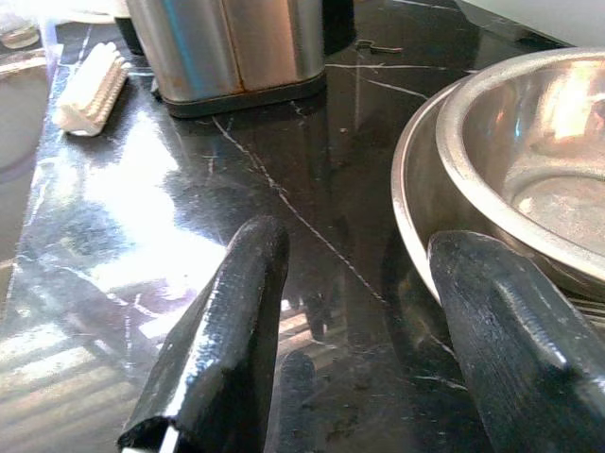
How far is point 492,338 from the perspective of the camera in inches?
2.66

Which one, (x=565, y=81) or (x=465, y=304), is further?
(x=565, y=81)

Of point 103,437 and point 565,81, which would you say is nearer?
point 103,437

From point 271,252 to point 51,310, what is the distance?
12.3 cm

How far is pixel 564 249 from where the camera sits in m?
0.101

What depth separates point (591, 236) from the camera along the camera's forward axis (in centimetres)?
14.6

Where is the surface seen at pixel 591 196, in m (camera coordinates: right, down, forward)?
(0.118, -0.012, 0.157)

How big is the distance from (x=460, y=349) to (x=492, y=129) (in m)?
0.108

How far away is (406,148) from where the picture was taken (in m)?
0.146

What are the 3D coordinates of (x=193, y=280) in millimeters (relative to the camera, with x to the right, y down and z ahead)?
(-47, 23, 157)

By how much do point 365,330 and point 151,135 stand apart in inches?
7.35

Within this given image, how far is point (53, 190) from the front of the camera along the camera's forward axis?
0.681 ft

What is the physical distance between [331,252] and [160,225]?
0.085 m

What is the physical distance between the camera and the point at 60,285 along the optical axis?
0.160 metres

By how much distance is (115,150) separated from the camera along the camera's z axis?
23.2 centimetres

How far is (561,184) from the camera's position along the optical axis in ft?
0.535

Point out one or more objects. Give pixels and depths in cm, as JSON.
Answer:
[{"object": "white scrubber", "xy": [89, 89], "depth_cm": 25.0}]

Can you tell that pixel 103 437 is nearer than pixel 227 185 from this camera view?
Yes
